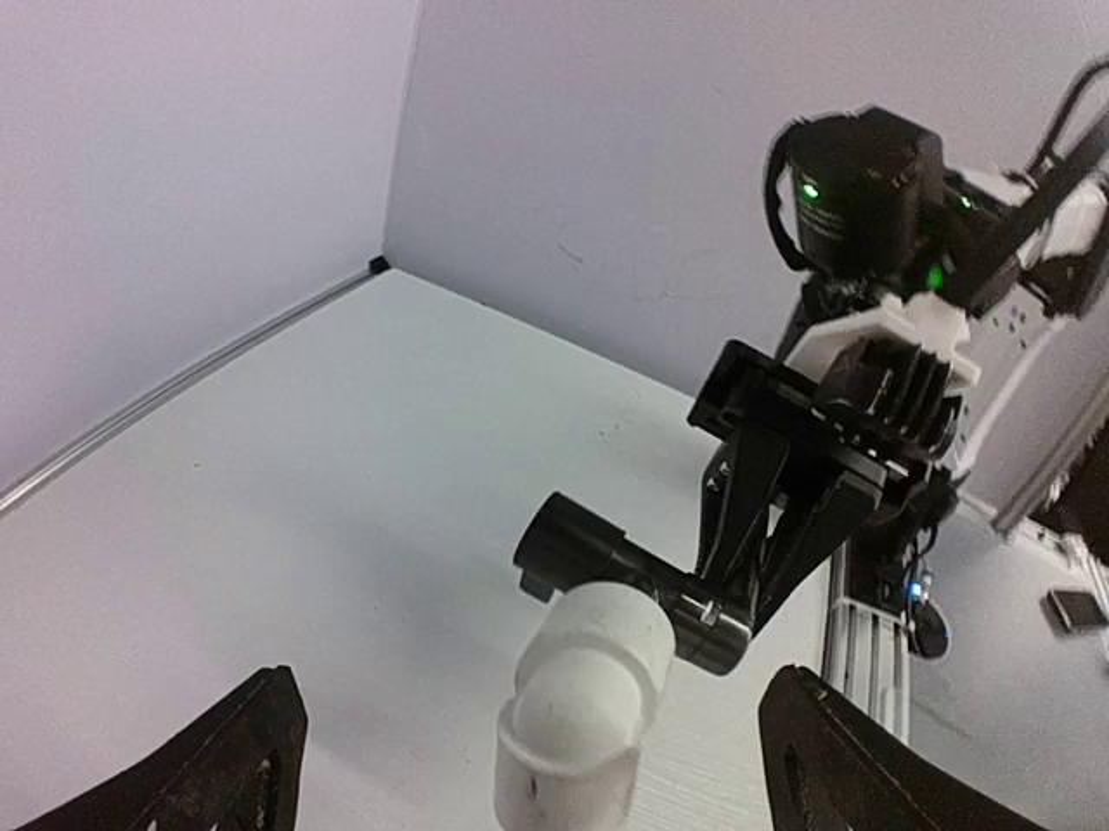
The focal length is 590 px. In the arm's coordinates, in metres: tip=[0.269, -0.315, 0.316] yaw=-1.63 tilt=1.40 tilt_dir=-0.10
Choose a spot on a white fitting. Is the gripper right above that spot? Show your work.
White fitting: at (595, 665)
Spot straight below the gripper: (509, 760)
Gap right in the image ≈ 0.018 m
Gap up in the image ≈ 0.022 m
Image right, in the arm's axes = (cos(yaw), sin(yaw)) = (cos(-1.63), sin(-1.63)) = (-0.059, -0.998)
Image up, in the arm's axes = (-sin(yaw), cos(yaw)) = (0.998, -0.059)
Move = gap right × image right + gap up × image up = 0.018 × (-0.059, -0.998) + 0.022 × (0.998, -0.059) = (0.021, -0.019) m
Goal = tip + move = (0.269, -0.315) + (0.021, -0.019) = (0.290, -0.334) m
Distance to move = √(0.021² + (-0.019)²) = 0.028 m
Lined up (within 0.02 m)? 0.028 ≥ 0.02, so no
